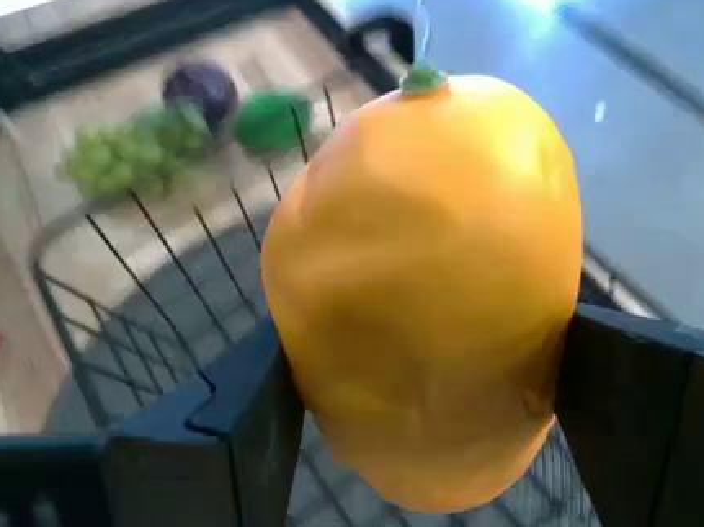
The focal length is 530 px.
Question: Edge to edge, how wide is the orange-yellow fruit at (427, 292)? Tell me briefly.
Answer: The orange-yellow fruit at (427, 292) is approximately 5.3 cm in width.

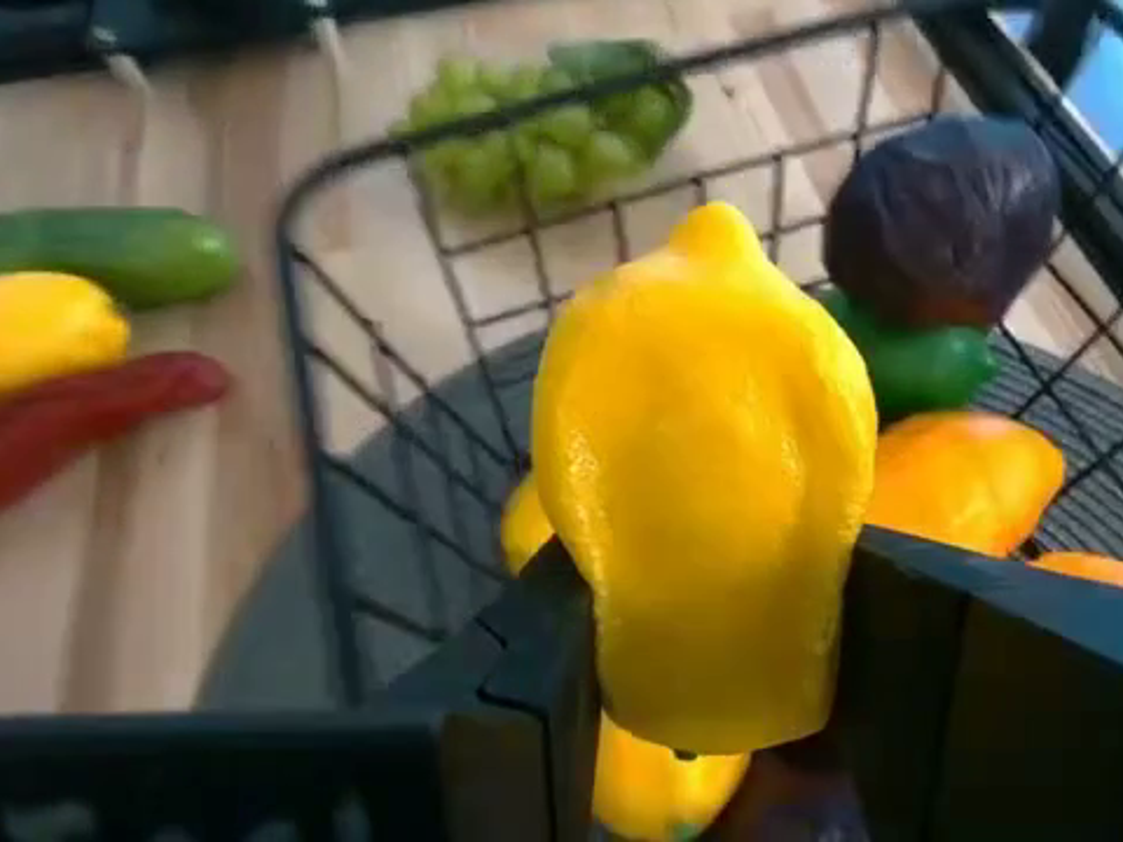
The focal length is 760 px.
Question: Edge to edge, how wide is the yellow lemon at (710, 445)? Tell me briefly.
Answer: The yellow lemon at (710, 445) is approximately 3.9 cm in width.

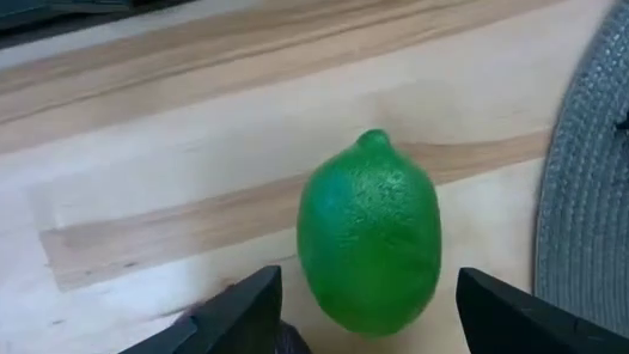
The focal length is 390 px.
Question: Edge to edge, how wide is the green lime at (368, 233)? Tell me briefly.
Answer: The green lime at (368, 233) is approximately 5.2 cm in width.

